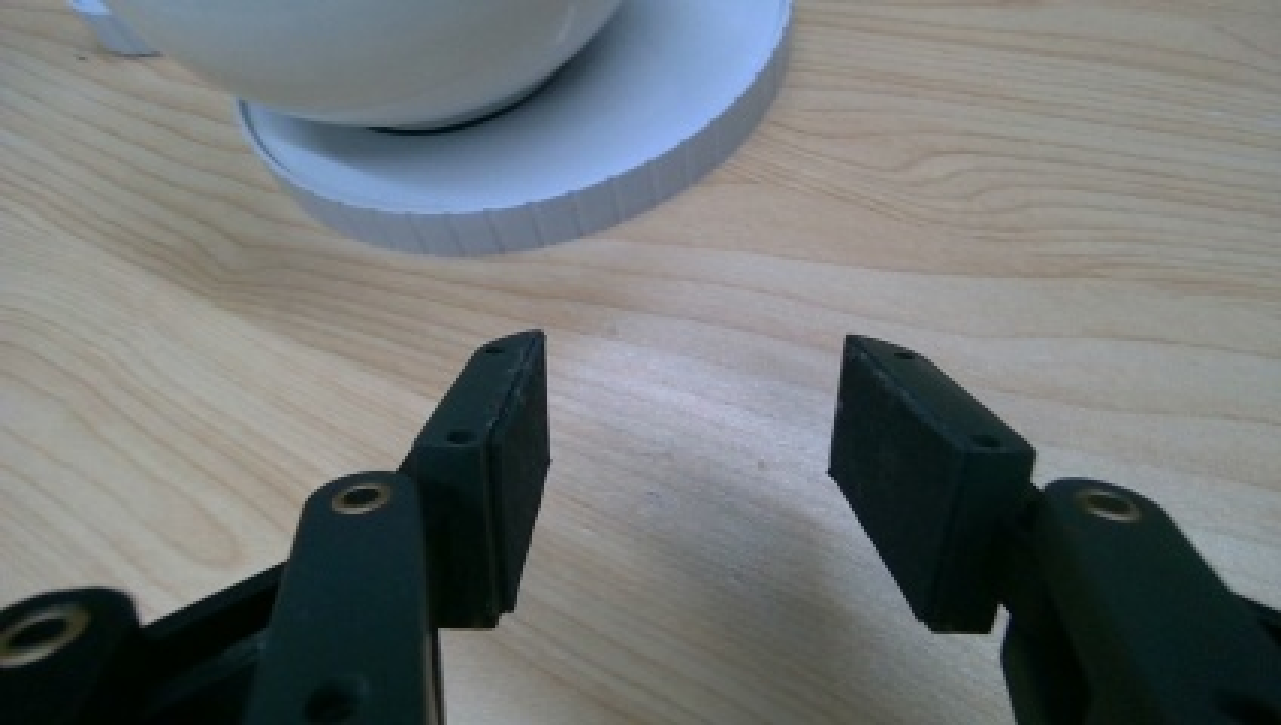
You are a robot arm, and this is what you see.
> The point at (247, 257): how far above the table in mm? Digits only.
0
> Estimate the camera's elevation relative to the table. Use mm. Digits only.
127
